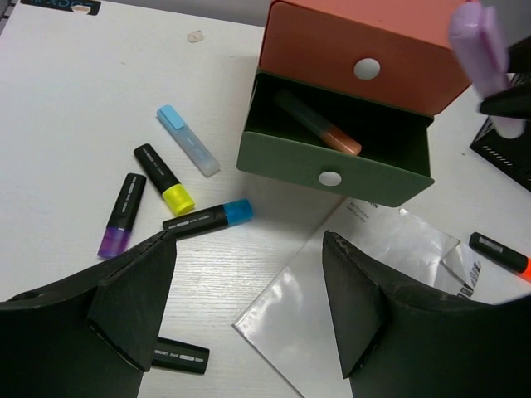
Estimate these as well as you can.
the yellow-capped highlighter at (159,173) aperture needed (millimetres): 26
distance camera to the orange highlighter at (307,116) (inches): 14.6
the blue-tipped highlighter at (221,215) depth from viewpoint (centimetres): 38.4
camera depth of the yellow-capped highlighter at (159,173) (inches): 15.5
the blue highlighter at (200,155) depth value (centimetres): 41.9
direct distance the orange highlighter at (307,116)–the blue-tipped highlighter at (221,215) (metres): 0.151
